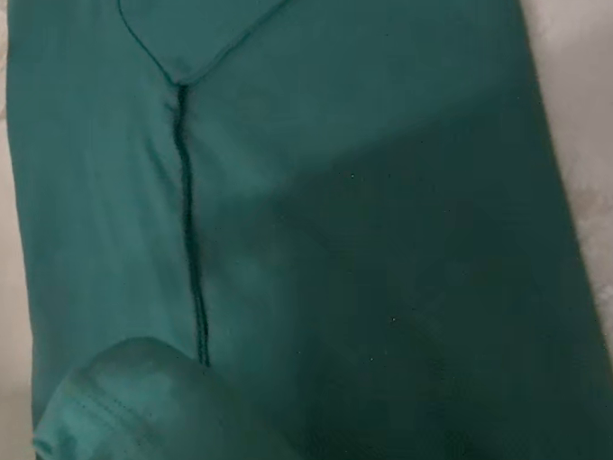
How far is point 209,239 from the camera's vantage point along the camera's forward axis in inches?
9.52

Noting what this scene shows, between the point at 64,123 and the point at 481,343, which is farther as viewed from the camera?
the point at 64,123

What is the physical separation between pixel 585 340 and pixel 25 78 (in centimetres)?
27.3

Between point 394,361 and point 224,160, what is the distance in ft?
0.326

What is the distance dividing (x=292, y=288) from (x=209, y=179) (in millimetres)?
57

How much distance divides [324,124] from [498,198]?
6.5cm

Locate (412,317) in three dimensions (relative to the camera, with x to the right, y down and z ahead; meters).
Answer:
(0.032, 0.027, 0.199)

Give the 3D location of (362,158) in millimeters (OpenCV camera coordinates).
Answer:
(17, -22, 217)

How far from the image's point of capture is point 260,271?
0.228 meters

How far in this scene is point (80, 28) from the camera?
0.292m

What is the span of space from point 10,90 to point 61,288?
0.356ft

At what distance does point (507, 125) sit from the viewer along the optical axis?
19.7cm

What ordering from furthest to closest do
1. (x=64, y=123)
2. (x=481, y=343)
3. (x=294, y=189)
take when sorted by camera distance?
(x=64, y=123), (x=294, y=189), (x=481, y=343)

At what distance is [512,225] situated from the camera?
7.53 inches

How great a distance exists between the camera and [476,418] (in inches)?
7.28

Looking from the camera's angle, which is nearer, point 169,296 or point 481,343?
point 481,343

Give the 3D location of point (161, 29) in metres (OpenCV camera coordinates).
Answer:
(-0.064, -0.080, 0.265)

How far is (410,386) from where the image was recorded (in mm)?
195

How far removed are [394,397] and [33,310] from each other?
186mm

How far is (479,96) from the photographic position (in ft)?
0.663

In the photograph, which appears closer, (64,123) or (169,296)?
(169,296)

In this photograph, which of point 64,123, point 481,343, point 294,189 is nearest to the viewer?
point 481,343

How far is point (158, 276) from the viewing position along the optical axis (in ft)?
0.819
